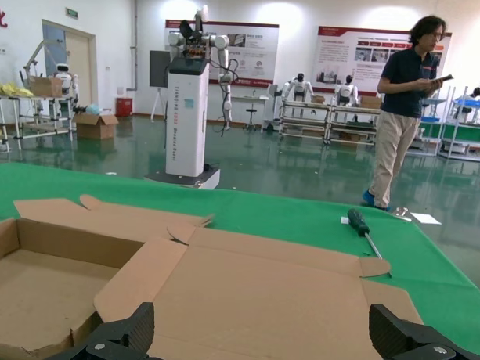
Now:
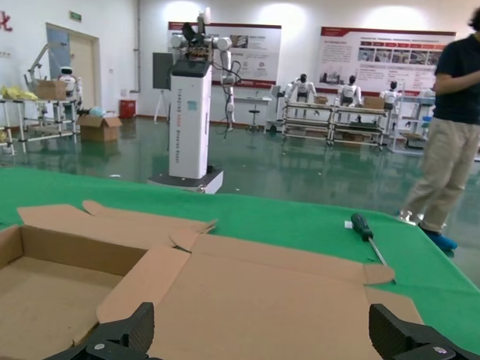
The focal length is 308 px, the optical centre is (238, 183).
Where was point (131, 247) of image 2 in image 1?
[127, 240]
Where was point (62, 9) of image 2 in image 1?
[58, 6]
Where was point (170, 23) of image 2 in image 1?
[167, 21]
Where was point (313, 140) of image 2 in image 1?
[310, 139]
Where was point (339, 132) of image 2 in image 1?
[336, 132]
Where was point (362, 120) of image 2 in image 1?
[359, 120]
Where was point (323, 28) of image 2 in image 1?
[320, 28]
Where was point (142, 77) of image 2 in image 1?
[139, 75]
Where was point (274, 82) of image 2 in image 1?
[271, 81]
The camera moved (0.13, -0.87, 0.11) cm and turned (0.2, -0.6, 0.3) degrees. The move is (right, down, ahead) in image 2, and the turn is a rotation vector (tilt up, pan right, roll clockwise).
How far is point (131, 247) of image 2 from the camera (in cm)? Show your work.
Match in image 1: (127, 240)
Lens distortion: small
Corrected for the turn = (127, 240) rotated by (-0.2, 0.6, -0.3) degrees = (131, 241)
Disparity in y = 241 - 247 = -6 px, too small to triangulate
Depth ≈ 44.5 cm
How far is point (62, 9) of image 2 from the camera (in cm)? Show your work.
Match in image 1: (58, 6)
Lens distortion: small
Corrected for the turn = (58, 6) rotated by (-0.2, 0.6, -0.3) degrees = (62, 9)
Disparity in x = 62 - 62 = 0 px, too small to triangulate
Depth ≈ 559.4 cm
